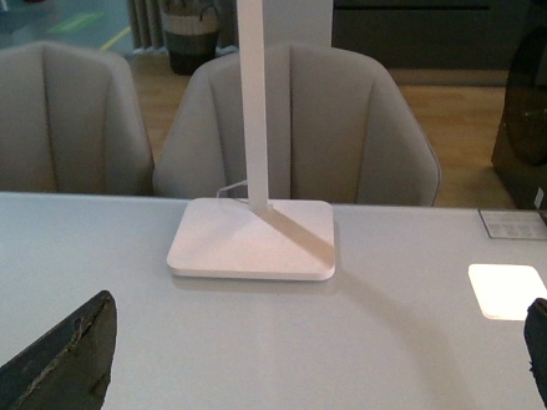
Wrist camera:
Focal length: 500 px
Measured from the camera, is the small card at column 531, row 223 farther than the surface at column 481, row 284? It may not be in the frame, in which case answer 'skip'.
Yes
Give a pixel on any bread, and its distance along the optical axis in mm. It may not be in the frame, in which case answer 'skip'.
skip
